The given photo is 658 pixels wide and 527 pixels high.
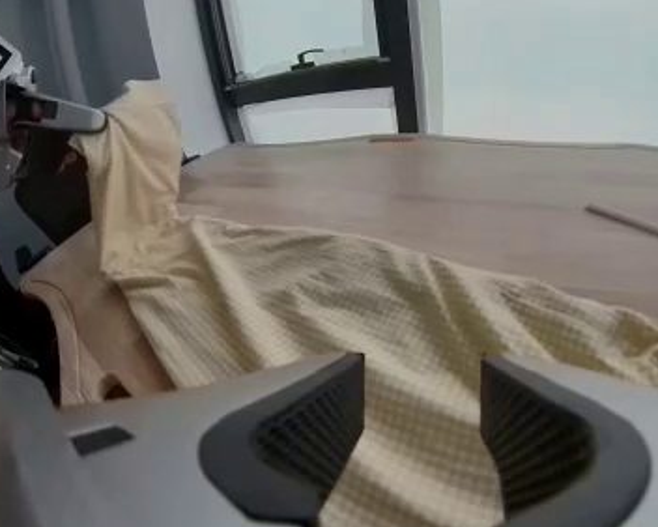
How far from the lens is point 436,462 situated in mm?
134

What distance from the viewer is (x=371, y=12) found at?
0.738m

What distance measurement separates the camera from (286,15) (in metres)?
0.907

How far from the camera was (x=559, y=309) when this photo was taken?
0.158m

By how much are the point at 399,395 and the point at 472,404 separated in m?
0.045

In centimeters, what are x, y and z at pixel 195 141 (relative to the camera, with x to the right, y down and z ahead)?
(-62.6, -51.7, 121.0)

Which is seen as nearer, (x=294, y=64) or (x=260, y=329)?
(x=260, y=329)

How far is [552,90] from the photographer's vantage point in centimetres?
57.2

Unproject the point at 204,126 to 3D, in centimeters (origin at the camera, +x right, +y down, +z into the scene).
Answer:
(-60.2, -59.7, 122.2)

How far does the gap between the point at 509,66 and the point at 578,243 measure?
0.763m

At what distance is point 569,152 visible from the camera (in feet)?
1.240

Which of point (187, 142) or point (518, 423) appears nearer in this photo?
point (518, 423)

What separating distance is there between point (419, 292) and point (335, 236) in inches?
5.01

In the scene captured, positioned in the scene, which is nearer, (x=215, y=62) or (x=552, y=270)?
(x=552, y=270)

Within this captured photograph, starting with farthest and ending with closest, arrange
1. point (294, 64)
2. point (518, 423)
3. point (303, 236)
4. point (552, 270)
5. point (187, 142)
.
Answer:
point (187, 142) → point (294, 64) → point (303, 236) → point (552, 270) → point (518, 423)

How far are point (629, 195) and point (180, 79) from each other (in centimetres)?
151.9

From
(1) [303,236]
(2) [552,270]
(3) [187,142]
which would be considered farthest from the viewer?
(3) [187,142]

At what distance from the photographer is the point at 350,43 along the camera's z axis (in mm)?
855

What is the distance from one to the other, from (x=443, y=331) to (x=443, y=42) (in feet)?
3.092

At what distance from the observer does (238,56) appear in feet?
3.730

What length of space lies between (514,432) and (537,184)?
389mm

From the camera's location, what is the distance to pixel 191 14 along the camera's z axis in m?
0.955

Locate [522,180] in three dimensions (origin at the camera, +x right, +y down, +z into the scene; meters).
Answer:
(0.290, -0.123, 0.345)
